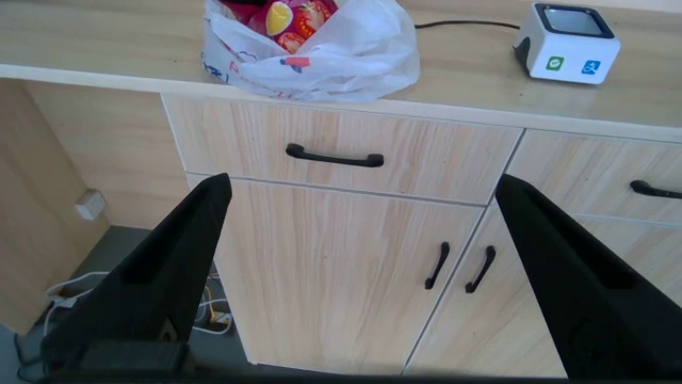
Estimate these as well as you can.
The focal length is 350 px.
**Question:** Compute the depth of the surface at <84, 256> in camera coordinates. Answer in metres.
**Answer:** 1.264

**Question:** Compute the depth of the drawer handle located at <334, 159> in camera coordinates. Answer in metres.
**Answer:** 0.455

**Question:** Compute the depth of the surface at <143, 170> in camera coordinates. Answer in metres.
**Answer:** 1.155

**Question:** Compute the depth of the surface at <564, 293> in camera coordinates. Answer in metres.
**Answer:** 0.090

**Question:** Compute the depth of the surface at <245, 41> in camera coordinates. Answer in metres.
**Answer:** 0.368

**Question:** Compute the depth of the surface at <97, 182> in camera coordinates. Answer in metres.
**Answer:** 1.217

